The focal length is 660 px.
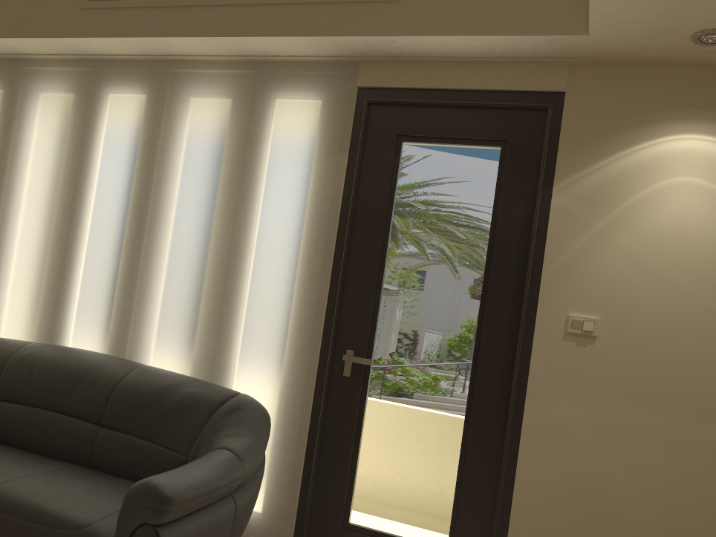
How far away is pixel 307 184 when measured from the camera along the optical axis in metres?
3.37

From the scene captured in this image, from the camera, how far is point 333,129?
11.0ft

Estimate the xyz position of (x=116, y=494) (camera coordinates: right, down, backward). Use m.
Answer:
(-1.00, 0.94, -2.72)

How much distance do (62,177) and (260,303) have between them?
1530 millimetres

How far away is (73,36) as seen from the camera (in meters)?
3.61

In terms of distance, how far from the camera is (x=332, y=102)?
337cm

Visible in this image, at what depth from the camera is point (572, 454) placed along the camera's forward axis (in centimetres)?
286

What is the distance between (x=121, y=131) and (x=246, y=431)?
1.94 m

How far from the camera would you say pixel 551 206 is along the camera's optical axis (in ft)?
9.80

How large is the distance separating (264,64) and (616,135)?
5.97 ft

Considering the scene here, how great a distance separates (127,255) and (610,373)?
2.59 meters

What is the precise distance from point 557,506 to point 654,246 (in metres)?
1.20

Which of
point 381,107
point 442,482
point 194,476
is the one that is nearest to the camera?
point 194,476

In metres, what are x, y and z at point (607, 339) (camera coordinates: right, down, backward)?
(1.08, 0.31, -2.86)

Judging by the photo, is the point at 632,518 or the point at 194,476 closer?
the point at 194,476

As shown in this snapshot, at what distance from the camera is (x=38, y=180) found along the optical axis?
3966 mm

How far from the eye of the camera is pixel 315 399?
328 cm

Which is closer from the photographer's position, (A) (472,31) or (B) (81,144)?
(A) (472,31)

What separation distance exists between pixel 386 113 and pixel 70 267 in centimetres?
205

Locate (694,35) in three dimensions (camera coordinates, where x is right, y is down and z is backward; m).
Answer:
(1.31, -0.91, -2.58)

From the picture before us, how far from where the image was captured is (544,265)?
297cm

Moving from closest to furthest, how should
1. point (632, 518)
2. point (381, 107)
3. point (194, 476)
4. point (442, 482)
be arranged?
1. point (194, 476)
2. point (632, 518)
3. point (442, 482)
4. point (381, 107)

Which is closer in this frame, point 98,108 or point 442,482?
point 442,482
